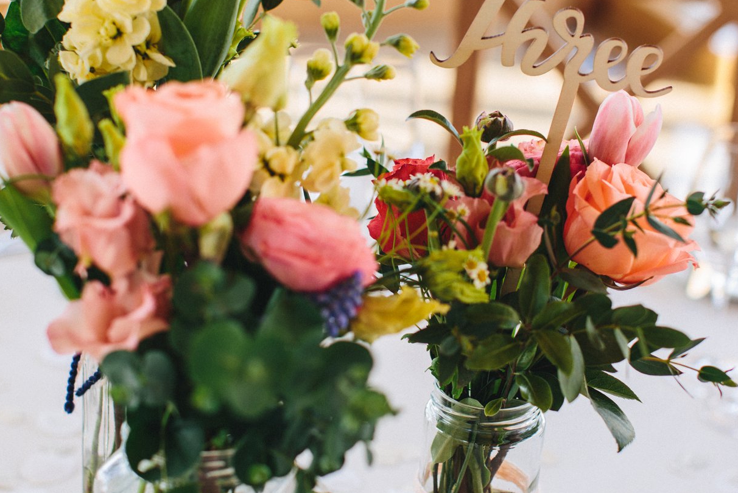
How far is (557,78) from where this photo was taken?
378 centimetres

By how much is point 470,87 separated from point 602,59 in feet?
4.33

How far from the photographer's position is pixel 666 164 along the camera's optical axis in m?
3.56

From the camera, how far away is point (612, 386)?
63 cm

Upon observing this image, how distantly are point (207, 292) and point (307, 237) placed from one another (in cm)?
5

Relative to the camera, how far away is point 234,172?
46 cm

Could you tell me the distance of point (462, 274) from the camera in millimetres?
563

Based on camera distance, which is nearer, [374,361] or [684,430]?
[374,361]

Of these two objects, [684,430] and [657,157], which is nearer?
[684,430]

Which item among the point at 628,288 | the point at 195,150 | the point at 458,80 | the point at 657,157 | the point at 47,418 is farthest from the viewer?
the point at 657,157

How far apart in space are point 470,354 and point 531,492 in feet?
0.53

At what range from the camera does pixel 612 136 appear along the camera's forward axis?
628 mm

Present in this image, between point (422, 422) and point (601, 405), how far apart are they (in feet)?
1.30

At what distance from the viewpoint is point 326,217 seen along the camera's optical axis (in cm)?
48

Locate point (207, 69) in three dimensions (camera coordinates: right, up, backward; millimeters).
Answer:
(-94, 104, -611)

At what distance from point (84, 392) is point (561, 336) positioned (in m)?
0.30

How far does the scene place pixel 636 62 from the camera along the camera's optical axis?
0.61 m

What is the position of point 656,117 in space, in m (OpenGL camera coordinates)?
(0.18, 0.08, -0.63)

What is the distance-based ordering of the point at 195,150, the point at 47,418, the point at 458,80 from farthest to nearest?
the point at 458,80 > the point at 47,418 > the point at 195,150

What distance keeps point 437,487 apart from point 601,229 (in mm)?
227

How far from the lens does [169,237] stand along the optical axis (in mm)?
509

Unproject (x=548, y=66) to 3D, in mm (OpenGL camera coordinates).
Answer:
(106, 106, -607)
